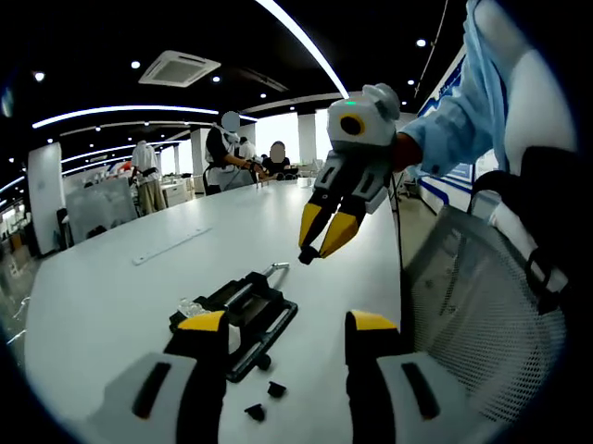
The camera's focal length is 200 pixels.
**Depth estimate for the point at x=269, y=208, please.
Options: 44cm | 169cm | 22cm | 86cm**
86cm

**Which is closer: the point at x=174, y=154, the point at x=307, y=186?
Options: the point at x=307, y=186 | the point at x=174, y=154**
the point at x=307, y=186

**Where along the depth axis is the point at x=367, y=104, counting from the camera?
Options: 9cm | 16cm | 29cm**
16cm

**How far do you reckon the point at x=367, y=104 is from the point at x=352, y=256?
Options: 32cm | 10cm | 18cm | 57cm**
32cm

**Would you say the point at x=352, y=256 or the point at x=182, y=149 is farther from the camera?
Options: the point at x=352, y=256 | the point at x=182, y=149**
the point at x=182, y=149

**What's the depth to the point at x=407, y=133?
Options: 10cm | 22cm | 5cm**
22cm

